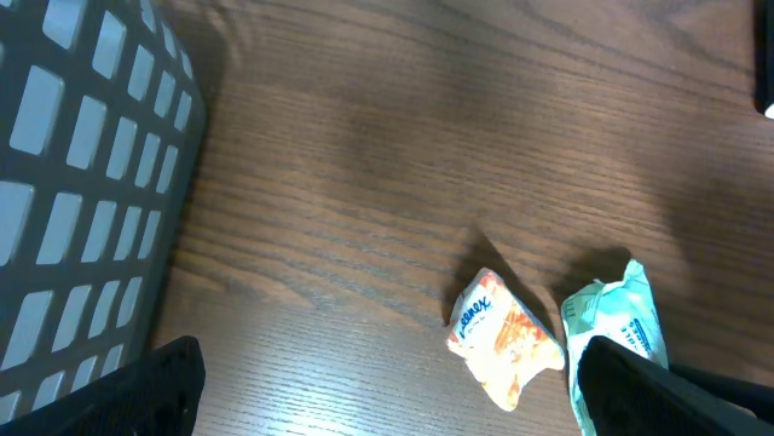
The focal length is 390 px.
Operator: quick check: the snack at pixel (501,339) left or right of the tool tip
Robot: right
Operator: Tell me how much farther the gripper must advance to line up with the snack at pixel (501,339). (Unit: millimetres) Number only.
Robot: 93
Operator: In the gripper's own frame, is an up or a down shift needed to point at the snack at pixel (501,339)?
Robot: down
